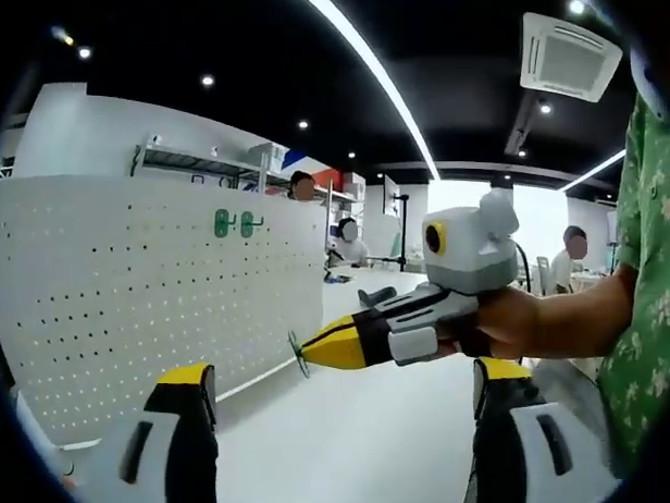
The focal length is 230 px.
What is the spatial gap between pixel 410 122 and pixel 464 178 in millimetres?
3251

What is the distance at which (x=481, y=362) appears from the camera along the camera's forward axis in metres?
0.088

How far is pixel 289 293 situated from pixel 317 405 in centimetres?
24.3

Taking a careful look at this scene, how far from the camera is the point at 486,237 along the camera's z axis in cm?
13.9

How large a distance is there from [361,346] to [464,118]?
3.990 m

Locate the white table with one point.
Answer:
(346, 438)

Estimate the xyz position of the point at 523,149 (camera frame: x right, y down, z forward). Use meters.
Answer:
(3.633, -2.019, 3.003)

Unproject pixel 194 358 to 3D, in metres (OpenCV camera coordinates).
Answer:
(-0.228, 0.170, 0.290)

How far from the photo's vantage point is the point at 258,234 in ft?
1.319

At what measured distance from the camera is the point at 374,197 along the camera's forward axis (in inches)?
221.51

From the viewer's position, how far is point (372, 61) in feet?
4.795

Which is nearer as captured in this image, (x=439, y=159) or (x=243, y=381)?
(x=243, y=381)

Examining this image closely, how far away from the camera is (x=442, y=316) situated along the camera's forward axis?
0.135 m

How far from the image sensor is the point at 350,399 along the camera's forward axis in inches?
14.83

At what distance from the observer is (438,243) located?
0.169m

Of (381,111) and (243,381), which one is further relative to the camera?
(381,111)

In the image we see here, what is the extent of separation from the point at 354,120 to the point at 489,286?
12.885 feet

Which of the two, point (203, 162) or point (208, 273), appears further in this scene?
point (203, 162)
